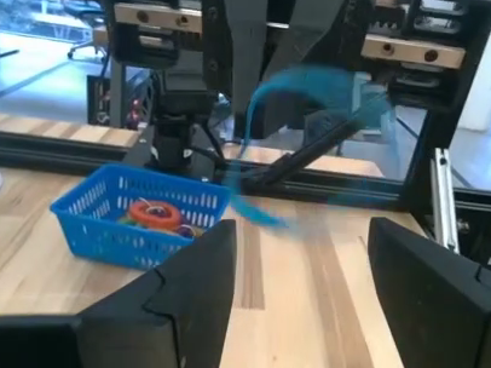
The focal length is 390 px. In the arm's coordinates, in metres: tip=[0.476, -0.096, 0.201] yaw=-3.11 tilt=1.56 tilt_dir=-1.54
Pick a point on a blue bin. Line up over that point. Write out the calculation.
Blue bin: at (107, 241)
Spot straight below the gripper: below the image
Offset right in the image ≈ -0.141 m
Offset up in the image ≈ 0.223 m
Image right, in the arm's axes = (cos(yaw), sin(yaw)) = (cos(-3.11), sin(-3.11)) = (-1.000, -0.032)
Image up, in the arm's axes = (-sin(yaw), cos(yaw)) = (0.032, -1.000)
Move = offset right · image right + offset up · image up = -0.141 · (-1.000, -0.032) + 0.223 · (0.032, -1.000) = (0.148, -0.218) m
New position = tip + move = (0.476, -0.096) + (0.148, -0.218) = (0.624, -0.314) m
Distance to move = √(0.148² + (-0.218)²) = 0.263 m
Already lined up (within 0.02 m)? 0.263 ≥ 0.02, so no
